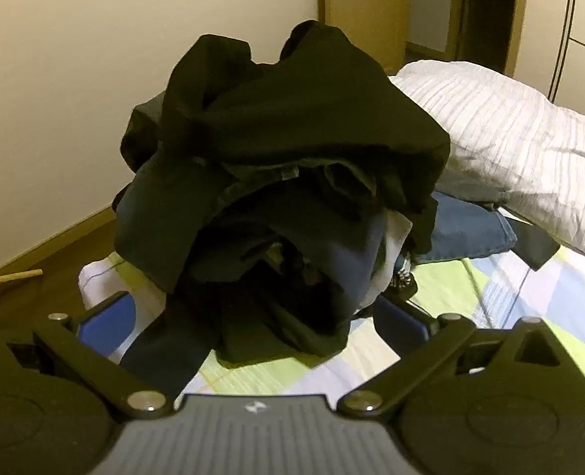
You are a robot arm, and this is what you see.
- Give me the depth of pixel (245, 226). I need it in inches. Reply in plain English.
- Roughly 14.8 inches.
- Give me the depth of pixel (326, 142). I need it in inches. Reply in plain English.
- Roughly 11.7 inches.
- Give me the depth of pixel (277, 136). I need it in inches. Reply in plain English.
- Roughly 11.7 inches.
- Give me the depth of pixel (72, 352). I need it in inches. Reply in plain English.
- Roughly 2.9 inches.
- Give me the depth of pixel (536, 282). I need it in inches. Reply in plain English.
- Roughly 19.2 inches.
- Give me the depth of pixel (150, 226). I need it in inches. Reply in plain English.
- Roughly 14.9 inches.
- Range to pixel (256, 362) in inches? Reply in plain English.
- Somewhere near 16.6 inches.
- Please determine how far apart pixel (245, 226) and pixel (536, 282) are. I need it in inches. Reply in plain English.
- About 18.0 inches, straight-line.
